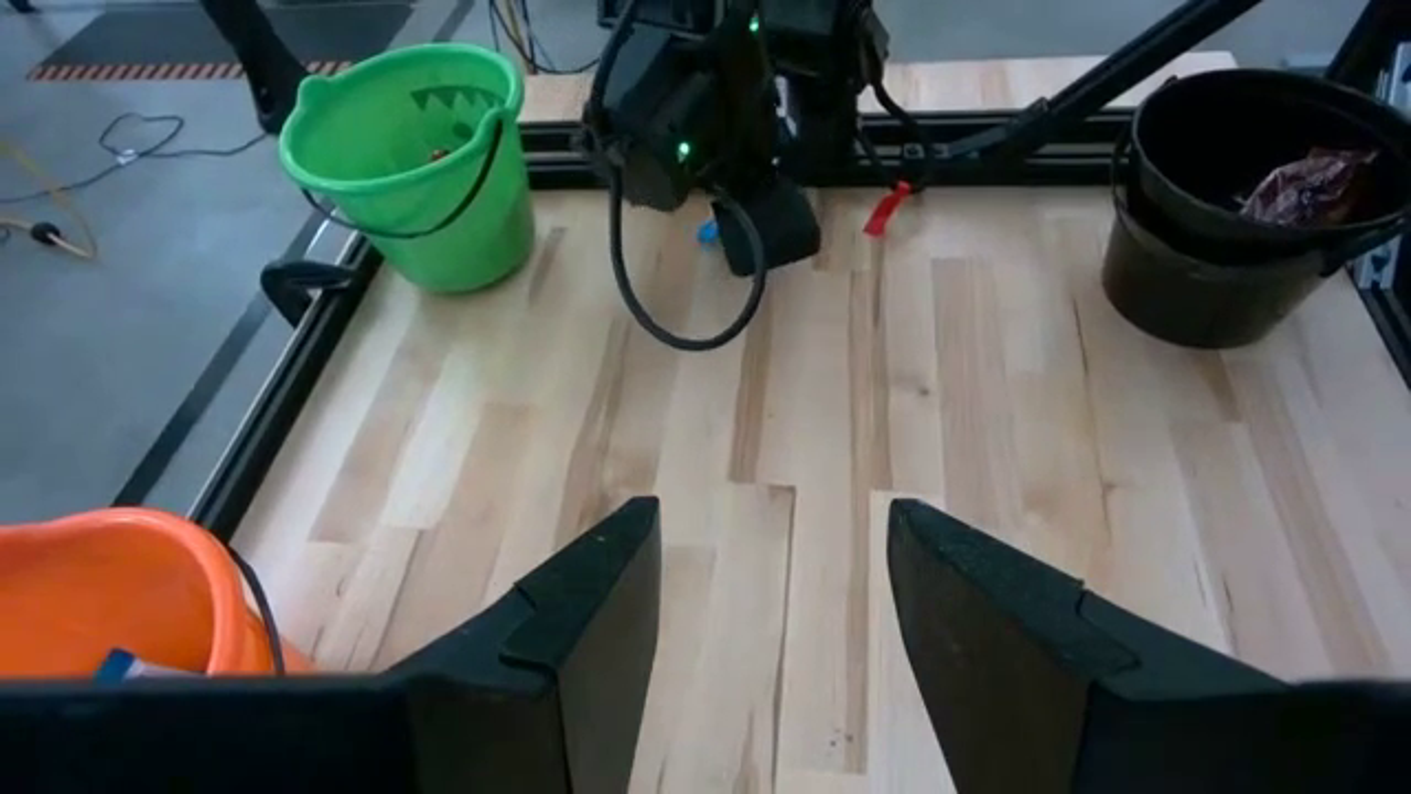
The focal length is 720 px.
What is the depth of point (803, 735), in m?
0.354
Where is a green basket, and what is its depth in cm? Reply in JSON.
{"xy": [413, 106], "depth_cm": 55.3}
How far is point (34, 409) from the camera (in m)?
1.729
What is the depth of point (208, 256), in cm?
199.5
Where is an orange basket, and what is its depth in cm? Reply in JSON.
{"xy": [120, 576], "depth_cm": 33.5}
